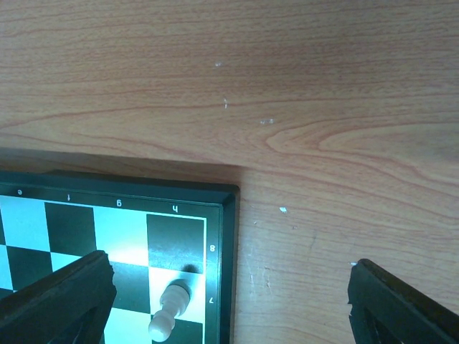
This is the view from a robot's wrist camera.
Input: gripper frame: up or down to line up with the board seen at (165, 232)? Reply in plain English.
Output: Shift down.
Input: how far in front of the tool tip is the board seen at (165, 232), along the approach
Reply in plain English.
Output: 0.048 m forward.
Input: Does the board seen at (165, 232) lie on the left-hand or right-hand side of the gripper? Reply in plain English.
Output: The board seen at (165, 232)? left.
